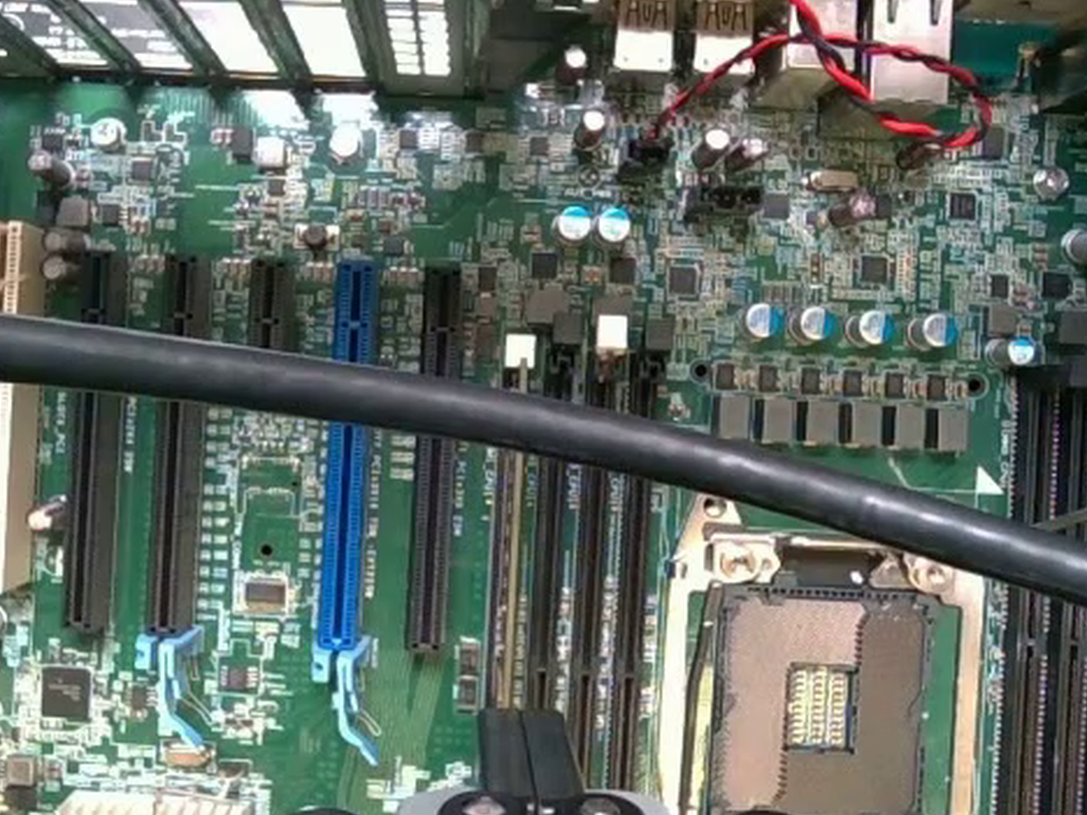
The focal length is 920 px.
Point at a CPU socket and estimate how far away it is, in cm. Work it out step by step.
Position in the image: (816, 704)
Edge pixels: (661, 664), (979, 706)
Size in pixels = √((979 - 661)² + (706 - 664)²) = 321 px
True size ≈ 7.8 cm
Depth = focal length × true size / size in pixels = 920 × 7.8 / 321 = 22.4 cm
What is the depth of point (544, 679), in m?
0.22
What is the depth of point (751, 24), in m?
0.21
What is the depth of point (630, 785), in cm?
21.8
